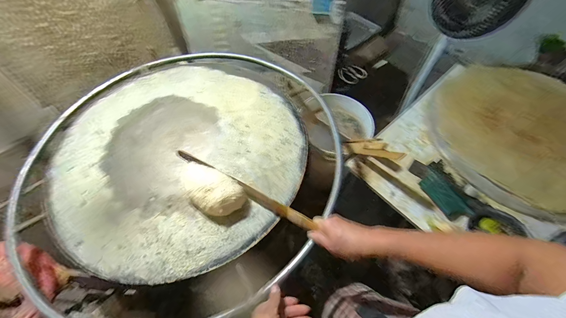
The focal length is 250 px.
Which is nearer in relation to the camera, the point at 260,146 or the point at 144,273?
the point at 144,273

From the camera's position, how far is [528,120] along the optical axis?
849mm

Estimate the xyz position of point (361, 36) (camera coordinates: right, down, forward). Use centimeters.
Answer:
(45.6, -71.4, 145.8)

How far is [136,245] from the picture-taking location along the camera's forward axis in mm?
521

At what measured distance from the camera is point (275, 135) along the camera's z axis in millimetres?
663

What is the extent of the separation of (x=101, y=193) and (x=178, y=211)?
18.9 centimetres

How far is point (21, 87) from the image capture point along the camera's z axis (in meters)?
0.707

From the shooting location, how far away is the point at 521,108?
1098mm

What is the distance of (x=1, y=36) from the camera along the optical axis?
2.172 ft

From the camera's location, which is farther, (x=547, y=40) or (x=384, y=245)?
(x=547, y=40)

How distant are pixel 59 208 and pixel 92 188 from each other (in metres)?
0.074

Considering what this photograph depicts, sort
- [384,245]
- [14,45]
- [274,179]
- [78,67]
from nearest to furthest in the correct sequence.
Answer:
[384,245]
[274,179]
[14,45]
[78,67]

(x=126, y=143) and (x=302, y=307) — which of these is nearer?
(x=302, y=307)

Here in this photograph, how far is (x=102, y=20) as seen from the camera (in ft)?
2.644

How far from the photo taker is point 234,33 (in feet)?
3.191

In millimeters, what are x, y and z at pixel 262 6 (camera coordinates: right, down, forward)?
(-74, -545, 896)

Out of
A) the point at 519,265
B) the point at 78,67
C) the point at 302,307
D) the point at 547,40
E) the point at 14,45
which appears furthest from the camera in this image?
the point at 547,40

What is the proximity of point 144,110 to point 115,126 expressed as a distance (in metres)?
0.086

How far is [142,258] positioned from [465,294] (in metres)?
0.551

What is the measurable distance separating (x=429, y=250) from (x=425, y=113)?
67.3cm

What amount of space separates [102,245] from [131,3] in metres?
0.772

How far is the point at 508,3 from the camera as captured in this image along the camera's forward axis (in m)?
0.892

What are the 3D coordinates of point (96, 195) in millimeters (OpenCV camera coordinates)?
(-426, 84, 572)
